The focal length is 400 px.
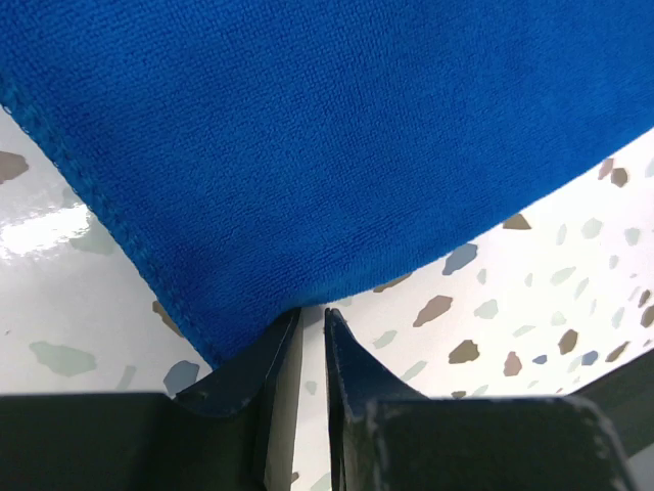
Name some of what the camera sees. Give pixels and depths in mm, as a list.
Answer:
- blue towel [307,133]: 124 mm

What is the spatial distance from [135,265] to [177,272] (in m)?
0.012

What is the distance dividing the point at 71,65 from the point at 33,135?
20 millimetres

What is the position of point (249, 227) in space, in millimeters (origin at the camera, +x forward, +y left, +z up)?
(129, 27, 7)

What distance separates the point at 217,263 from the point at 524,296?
0.497 ft

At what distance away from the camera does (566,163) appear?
161mm

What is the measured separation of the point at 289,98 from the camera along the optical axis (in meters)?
0.118

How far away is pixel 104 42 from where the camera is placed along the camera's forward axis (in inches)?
3.88

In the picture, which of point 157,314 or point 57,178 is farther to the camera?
point 157,314

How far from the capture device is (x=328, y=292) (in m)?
0.146

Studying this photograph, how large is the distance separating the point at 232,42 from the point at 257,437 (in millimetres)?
98

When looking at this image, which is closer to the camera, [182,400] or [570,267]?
[182,400]

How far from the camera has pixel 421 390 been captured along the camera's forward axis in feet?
0.652

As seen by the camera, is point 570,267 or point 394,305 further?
point 570,267

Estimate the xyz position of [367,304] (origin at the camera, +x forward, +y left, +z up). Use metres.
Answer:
(0.163, -0.014, -0.023)

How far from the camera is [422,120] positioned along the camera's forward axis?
0.439 feet

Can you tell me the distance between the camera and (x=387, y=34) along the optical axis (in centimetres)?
11.9

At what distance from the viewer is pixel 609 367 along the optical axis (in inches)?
10.27
